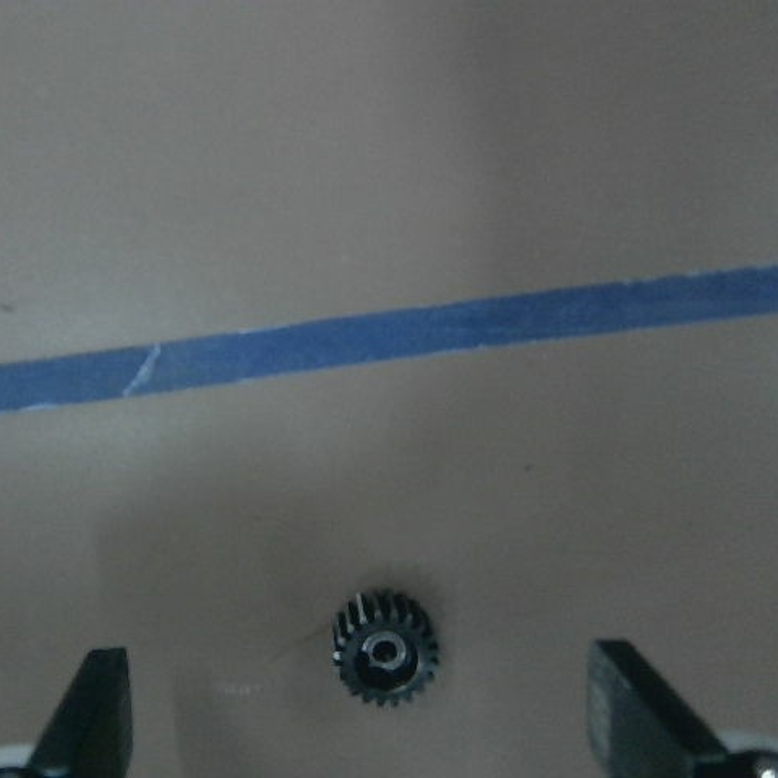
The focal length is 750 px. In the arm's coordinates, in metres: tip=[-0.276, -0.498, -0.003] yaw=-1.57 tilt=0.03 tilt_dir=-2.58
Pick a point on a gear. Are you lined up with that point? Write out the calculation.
Gear: at (384, 647)
Where the gripper would land: (352, 661)
Error right in the image ≈ 0.006 m
Error up in the image ≈ 0.003 m
Image right, in the arm's axes = (cos(yaw), sin(yaw)) = (cos(-1.57), sin(-1.57)) = (0.001, -1.000)
Image up, in the arm's axes = (-sin(yaw), cos(yaw)) = (1.000, 0.001)
Move = error right × image right + error up × image up = 0.006 × (0.001, -1.000) + 0.003 × (1.000, 0.001) = (0.003, -0.006) m
New position = tip + move = (-0.276, -0.498) + (0.003, -0.006) = (-0.273, -0.504) m
Distance to move = √(0.003² + (-0.006)²) = 0.007 m
Lined up (within 0.02 m)? 0.007 < 0.02, so yes
